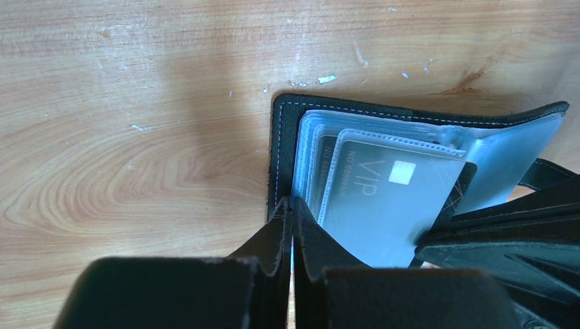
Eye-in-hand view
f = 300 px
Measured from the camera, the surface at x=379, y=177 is 13.2 cm away.
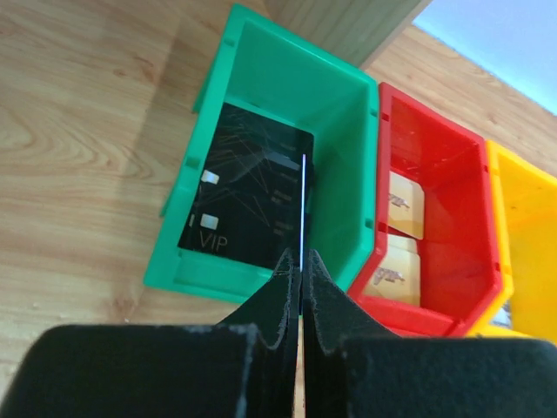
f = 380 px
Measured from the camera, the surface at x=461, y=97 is 48.1 cm away.
